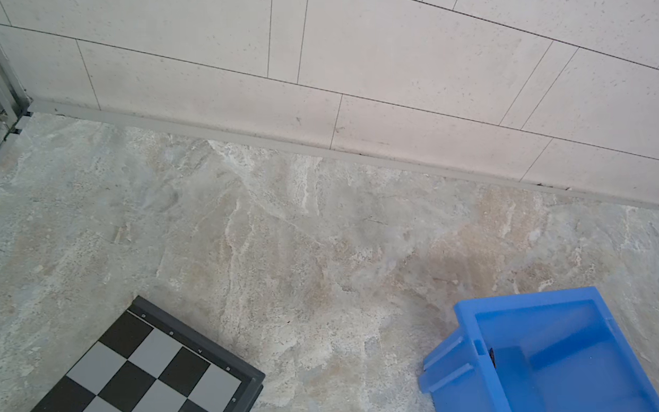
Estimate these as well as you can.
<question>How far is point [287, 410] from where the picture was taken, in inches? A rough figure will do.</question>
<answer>About 12 inches</answer>
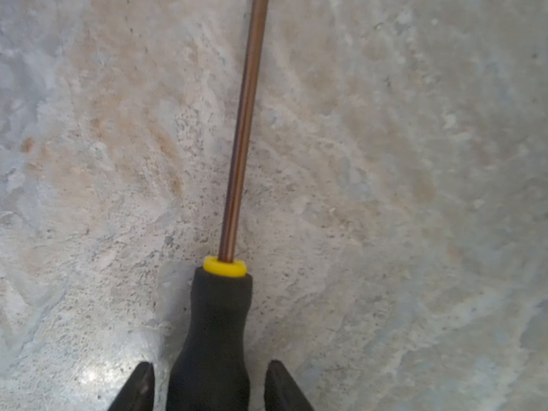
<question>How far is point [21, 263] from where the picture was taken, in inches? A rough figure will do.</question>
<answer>About 4 inches</answer>
